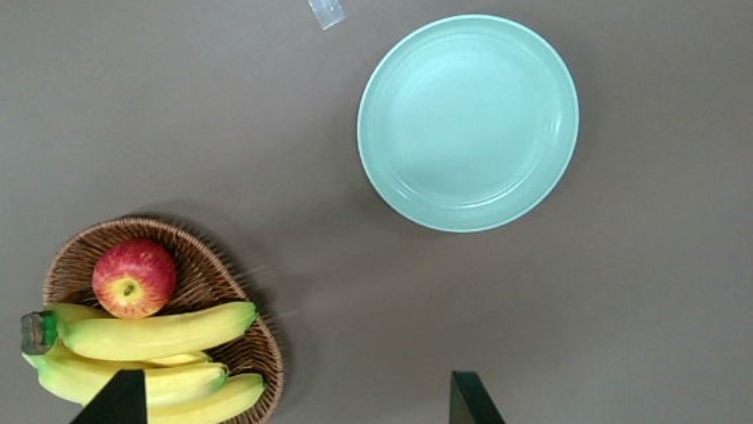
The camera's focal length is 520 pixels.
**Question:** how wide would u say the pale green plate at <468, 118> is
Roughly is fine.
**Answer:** 20 centimeters.

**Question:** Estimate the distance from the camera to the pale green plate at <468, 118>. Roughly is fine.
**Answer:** 48 centimeters.

